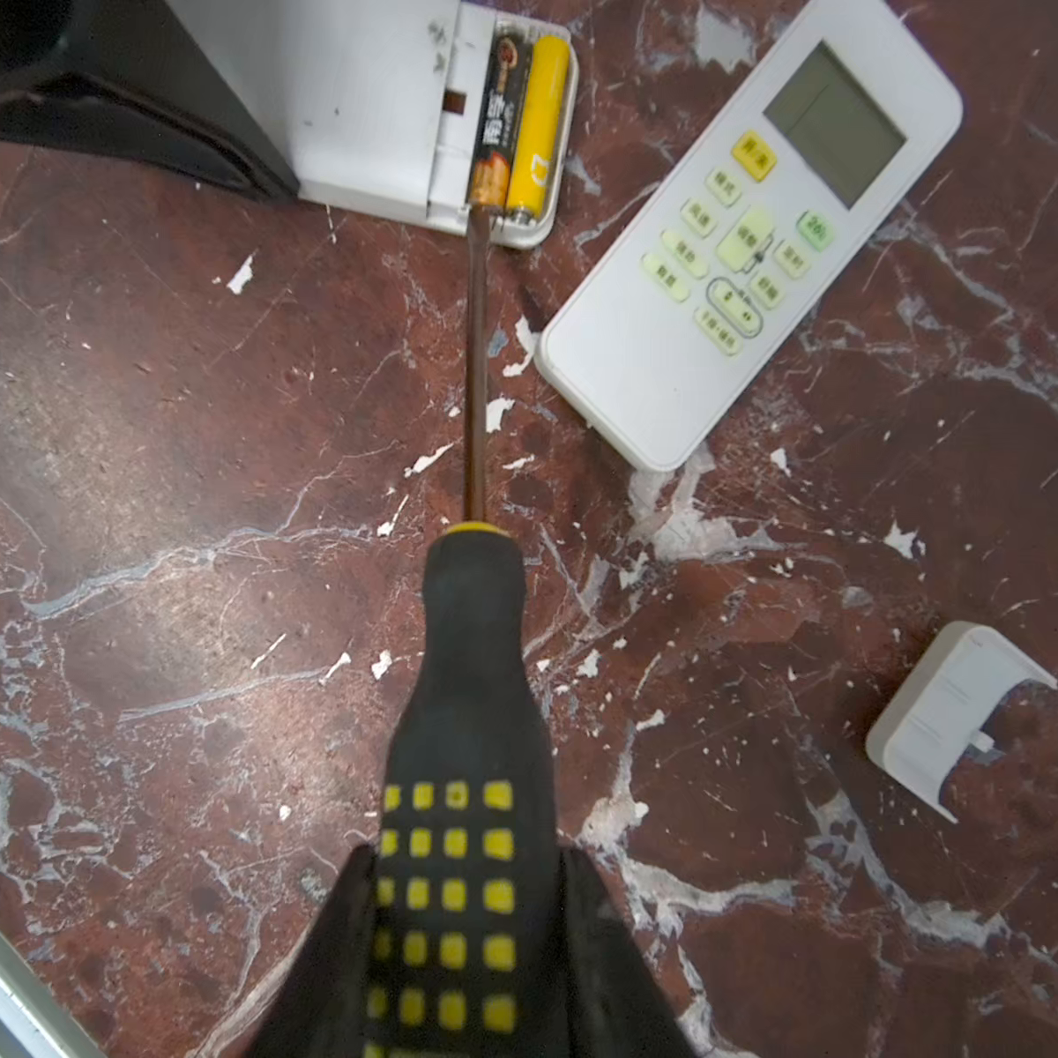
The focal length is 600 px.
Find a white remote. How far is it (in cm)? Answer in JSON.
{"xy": [844, 115], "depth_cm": 16.8}
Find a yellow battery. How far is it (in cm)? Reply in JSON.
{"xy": [549, 68], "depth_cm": 16.2}
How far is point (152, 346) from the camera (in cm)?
17.7
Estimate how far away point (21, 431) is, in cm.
17.8
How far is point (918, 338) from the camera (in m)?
0.192
